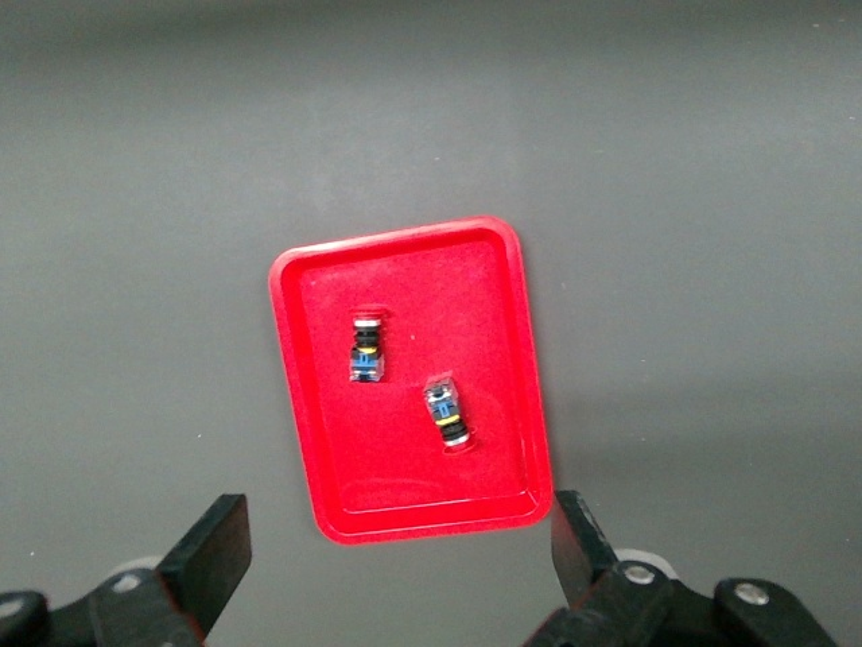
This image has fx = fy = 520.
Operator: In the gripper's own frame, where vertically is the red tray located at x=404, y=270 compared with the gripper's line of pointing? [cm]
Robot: up by 9.0 cm
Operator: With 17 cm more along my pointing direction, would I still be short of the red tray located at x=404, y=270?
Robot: yes
